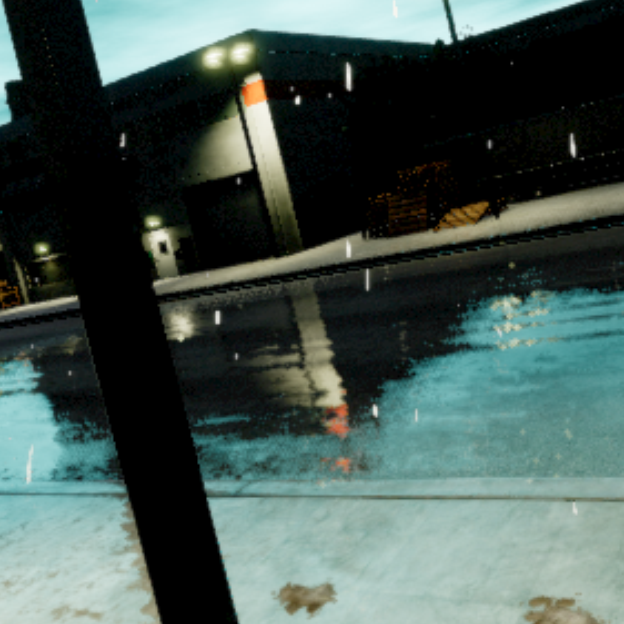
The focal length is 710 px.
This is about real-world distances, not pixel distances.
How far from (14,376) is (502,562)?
19.6 metres

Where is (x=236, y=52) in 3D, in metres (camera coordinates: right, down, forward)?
(-3.41, -11.84, 31.78)

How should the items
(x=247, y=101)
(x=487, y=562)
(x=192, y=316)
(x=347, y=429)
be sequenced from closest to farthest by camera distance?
1. (x=487, y=562)
2. (x=347, y=429)
3. (x=192, y=316)
4. (x=247, y=101)

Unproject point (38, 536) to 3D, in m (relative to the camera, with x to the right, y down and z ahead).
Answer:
(-2.81, 2.28, 8.93)

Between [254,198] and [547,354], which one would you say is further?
[254,198]

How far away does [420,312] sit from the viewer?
51.5 feet

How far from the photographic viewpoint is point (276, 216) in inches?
1398

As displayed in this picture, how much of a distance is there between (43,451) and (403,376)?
6.21 m

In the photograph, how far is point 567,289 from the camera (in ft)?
45.4

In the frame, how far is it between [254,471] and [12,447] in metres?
6.61

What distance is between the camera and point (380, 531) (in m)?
6.48

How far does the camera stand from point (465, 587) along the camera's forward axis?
5.33 meters

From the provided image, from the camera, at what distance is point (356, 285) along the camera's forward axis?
21879 mm

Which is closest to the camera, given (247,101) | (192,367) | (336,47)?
(192,367)

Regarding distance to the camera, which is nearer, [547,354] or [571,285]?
[547,354]

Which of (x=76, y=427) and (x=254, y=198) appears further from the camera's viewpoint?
(x=254, y=198)

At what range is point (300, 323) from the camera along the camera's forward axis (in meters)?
18.4

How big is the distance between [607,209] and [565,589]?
1879 cm

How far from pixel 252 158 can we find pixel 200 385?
65.3 feet

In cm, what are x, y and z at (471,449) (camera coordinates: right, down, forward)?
(181, 148, 811)

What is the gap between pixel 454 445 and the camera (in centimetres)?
838

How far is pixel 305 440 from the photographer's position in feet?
33.0

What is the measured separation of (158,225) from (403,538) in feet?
118
